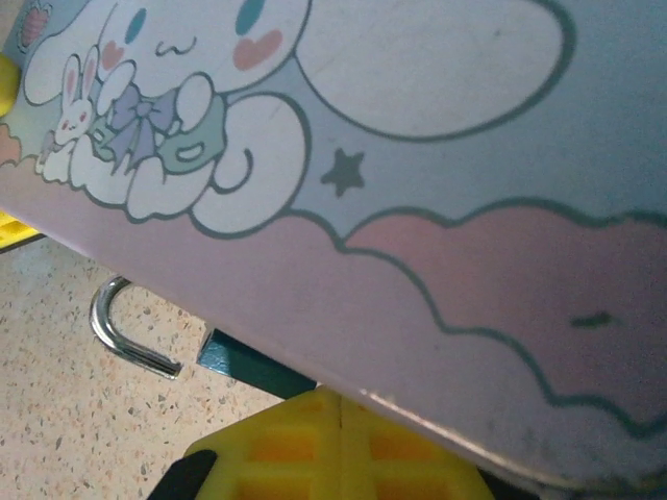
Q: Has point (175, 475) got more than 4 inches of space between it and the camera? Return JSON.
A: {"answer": false}
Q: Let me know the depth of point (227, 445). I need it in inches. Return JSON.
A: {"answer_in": 2.6}
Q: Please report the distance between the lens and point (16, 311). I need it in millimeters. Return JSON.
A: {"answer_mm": 228}
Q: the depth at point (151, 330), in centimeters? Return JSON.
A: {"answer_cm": 16.7}
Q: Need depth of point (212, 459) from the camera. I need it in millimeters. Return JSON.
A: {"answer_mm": 62}
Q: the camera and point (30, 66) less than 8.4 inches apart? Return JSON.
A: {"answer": true}
